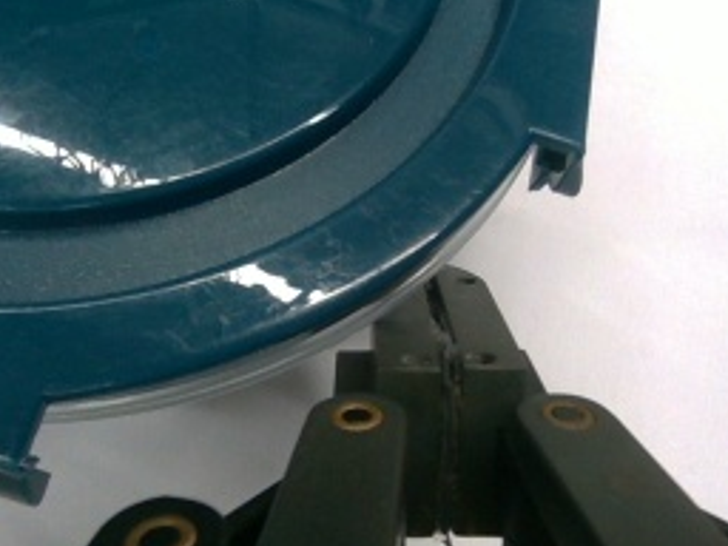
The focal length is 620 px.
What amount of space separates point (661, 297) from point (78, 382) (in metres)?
0.141

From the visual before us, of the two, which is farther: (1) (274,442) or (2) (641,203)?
(2) (641,203)

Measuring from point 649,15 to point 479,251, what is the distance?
0.099 meters

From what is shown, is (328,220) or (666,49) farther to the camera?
(666,49)

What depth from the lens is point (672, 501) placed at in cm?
5.7

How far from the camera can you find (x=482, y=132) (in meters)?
0.083

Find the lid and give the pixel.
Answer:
(123, 154)

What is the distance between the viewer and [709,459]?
147mm

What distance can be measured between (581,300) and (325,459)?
10.9 centimetres

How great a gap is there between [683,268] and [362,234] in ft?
0.396

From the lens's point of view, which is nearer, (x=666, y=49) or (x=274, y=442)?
(x=274, y=442)

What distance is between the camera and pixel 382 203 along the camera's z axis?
0.078 meters

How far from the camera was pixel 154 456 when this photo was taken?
0.433 feet

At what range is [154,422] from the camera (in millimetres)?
134

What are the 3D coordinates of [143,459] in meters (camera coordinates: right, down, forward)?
(-0.047, 0.040, 0.132)

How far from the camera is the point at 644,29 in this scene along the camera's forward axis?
0.185 meters

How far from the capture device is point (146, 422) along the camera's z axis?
0.440ft

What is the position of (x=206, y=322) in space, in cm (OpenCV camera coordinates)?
(-1.8, 0.6, 7.0)
